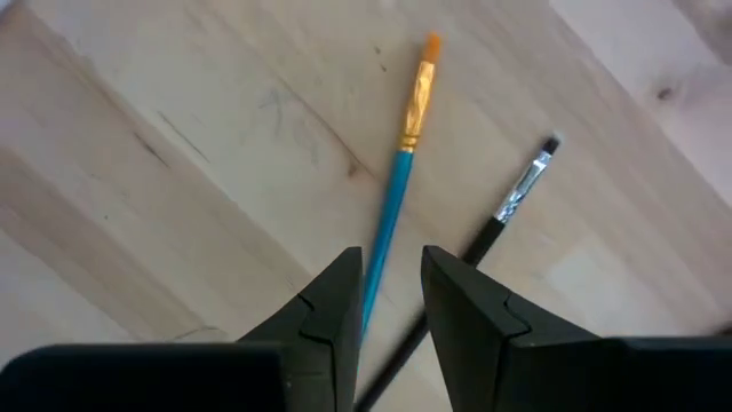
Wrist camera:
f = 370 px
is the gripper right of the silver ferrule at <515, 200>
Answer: no
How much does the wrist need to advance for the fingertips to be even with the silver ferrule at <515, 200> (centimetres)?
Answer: 3.9
